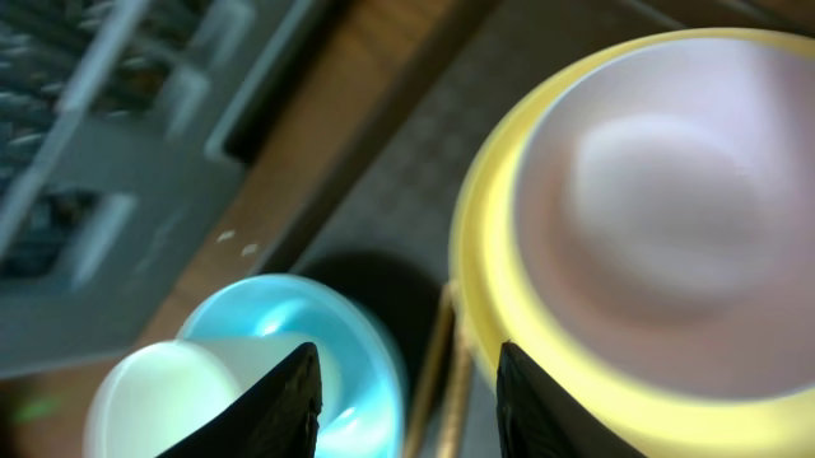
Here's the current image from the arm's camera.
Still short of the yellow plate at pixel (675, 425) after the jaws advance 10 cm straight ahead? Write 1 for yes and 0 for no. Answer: 0
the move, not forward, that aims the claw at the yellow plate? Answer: 11.4 cm right; 7.6 cm down
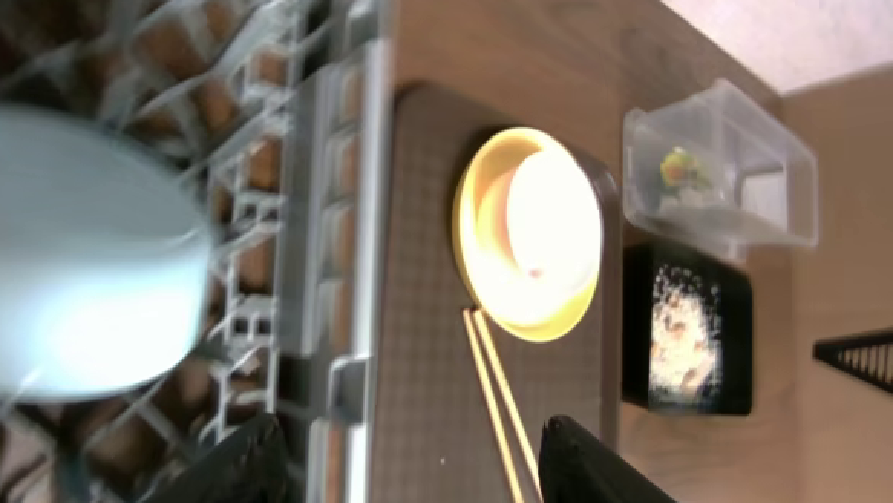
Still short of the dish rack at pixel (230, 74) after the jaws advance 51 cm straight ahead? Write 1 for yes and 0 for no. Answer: 0
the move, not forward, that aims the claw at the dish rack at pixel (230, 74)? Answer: 10.5 cm left; 4.4 cm up
